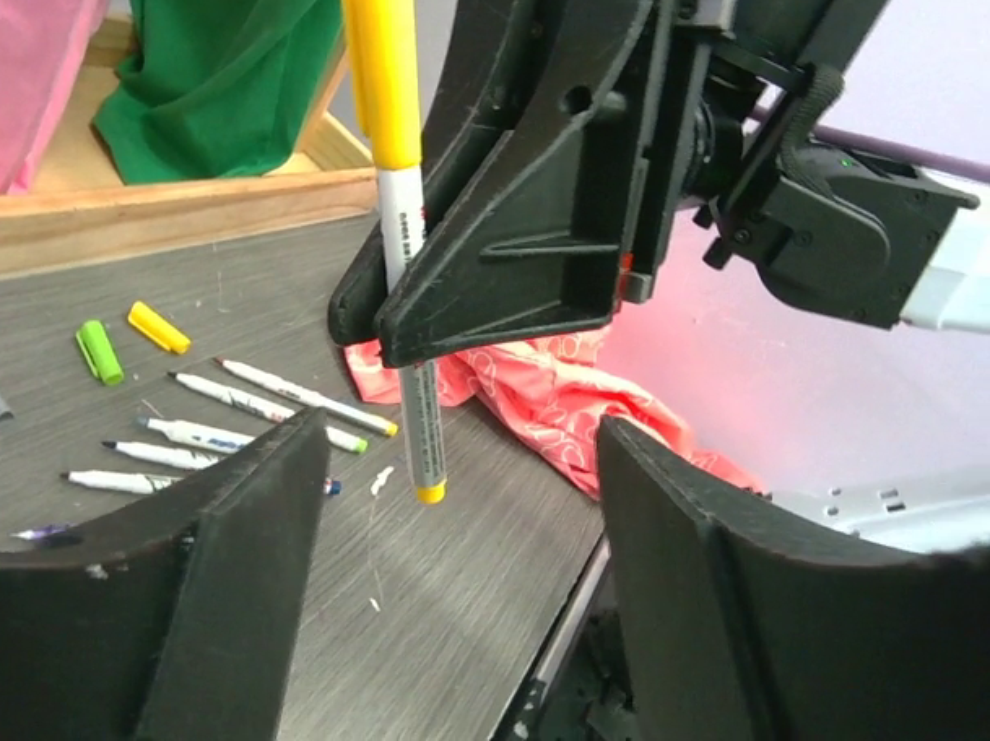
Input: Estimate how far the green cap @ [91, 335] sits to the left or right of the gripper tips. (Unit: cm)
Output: 21.8 cm left
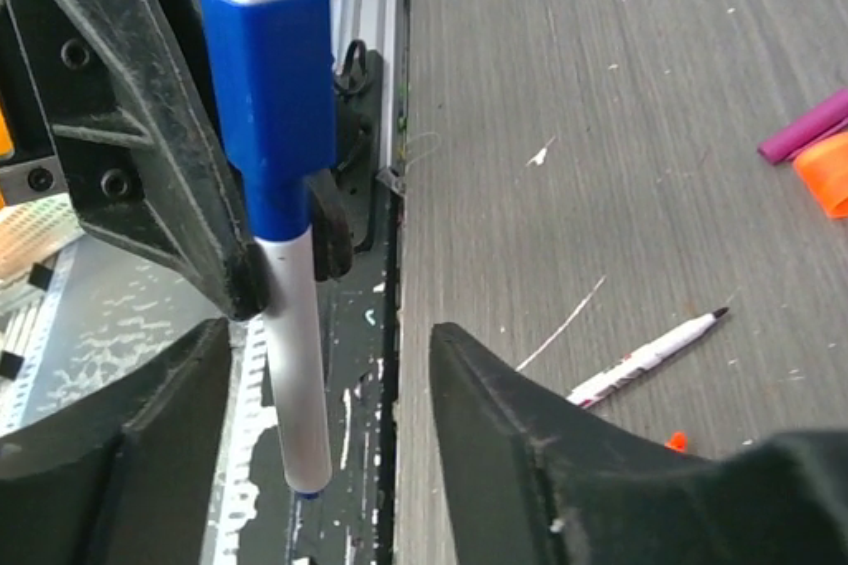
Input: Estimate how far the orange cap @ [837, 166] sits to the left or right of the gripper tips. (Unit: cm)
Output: 21.3 cm right
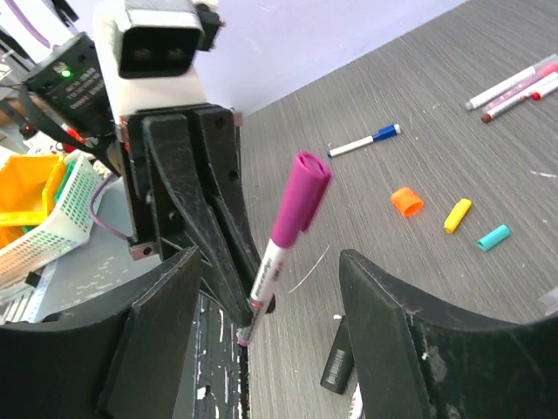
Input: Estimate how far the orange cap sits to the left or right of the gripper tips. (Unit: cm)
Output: 15.9 cm right
